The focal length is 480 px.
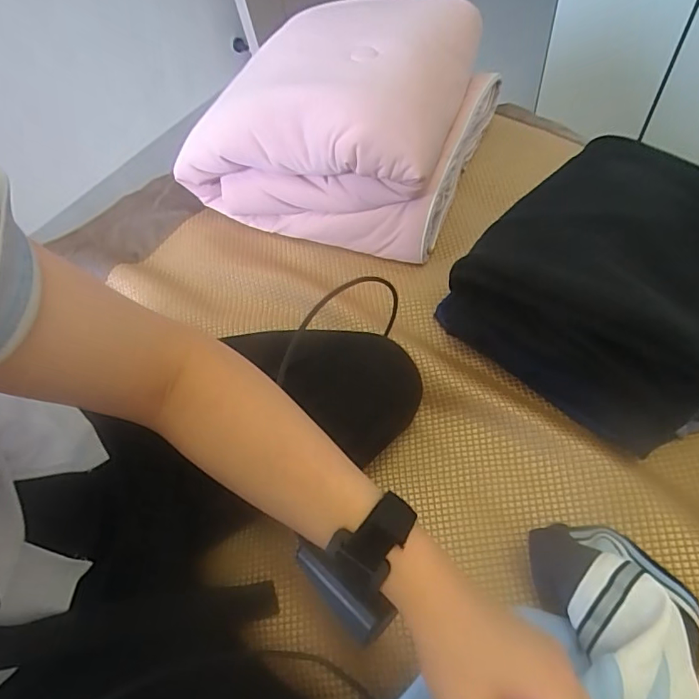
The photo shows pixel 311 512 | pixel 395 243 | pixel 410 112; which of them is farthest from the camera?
pixel 395 243

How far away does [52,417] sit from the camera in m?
0.393

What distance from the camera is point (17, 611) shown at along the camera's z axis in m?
0.311

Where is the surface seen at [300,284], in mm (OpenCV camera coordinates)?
(-63, -84, 640)

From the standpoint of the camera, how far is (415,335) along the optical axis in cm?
59.3

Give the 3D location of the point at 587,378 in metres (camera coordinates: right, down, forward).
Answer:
(0.236, 0.029, 0.466)

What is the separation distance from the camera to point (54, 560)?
1.101 feet

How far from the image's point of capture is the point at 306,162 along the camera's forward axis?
0.604 metres

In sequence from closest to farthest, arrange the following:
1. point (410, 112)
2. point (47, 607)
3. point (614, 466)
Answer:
1. point (47, 607)
2. point (614, 466)
3. point (410, 112)

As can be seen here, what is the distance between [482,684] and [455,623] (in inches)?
1.09

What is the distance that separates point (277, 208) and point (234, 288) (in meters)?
0.122

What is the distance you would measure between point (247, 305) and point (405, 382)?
276 millimetres

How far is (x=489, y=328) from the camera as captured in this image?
53.0 cm

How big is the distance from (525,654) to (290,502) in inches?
5.62

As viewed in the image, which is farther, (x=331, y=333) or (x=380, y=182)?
(x=380, y=182)

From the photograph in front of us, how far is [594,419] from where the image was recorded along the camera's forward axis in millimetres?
494

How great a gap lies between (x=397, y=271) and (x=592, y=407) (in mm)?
304

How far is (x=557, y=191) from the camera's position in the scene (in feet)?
1.726

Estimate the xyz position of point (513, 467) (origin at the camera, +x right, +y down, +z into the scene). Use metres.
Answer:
(0.175, 0.125, 0.499)

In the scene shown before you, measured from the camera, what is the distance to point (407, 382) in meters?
0.478

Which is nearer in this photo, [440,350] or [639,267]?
[639,267]

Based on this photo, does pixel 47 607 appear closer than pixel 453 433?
Yes

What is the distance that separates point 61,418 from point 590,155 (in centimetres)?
59.3
